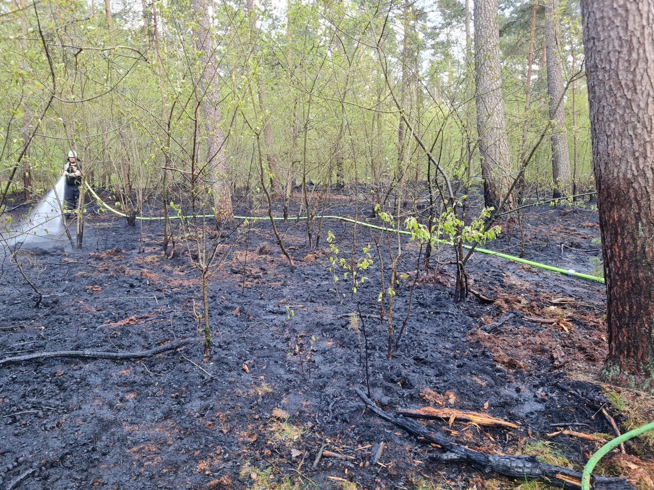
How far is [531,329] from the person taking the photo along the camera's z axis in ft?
11.8

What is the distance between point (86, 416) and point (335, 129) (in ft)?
18.5

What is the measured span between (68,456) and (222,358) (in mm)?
1228

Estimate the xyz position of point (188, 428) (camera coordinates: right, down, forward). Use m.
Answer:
(-0.87, 1.15, 2.44)

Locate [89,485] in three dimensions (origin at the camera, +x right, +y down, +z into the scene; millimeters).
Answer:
(-1213, 1230, 1993)

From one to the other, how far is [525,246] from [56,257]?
780cm

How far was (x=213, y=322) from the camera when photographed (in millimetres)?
3881

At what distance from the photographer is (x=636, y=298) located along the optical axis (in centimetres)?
242

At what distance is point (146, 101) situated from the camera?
7570mm

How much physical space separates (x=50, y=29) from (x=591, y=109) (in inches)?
133

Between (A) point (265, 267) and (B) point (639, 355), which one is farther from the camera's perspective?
(A) point (265, 267)

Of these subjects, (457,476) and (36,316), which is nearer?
(457,476)

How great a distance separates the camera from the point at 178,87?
9.73 feet

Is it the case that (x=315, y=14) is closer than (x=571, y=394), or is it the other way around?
(x=571, y=394)

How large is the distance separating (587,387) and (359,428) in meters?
1.60

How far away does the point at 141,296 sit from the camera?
4.49m

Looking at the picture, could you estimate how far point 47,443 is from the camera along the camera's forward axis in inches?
88.6

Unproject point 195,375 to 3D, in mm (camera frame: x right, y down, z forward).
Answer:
(-1005, 1001, 2979)

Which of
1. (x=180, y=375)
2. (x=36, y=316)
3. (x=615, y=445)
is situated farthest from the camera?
(x=36, y=316)

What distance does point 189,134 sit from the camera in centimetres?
551

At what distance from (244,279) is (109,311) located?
158 cm

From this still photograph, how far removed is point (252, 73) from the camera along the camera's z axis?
10.5ft

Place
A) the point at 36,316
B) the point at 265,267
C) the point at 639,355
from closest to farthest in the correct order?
the point at 639,355 < the point at 36,316 < the point at 265,267
